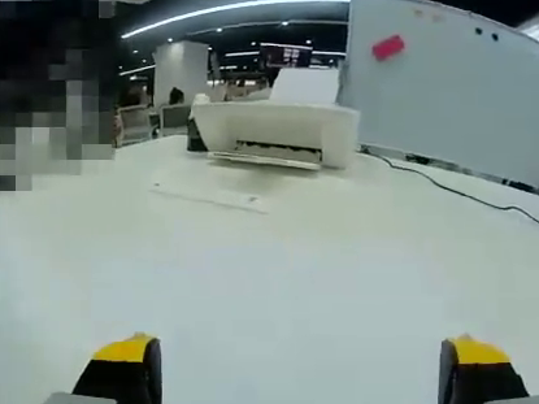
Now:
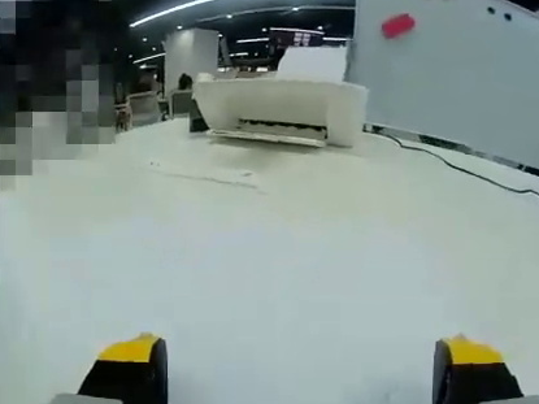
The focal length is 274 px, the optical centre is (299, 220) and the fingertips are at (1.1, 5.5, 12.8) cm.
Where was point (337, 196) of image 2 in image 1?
[336, 221]
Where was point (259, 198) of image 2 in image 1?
[257, 218]
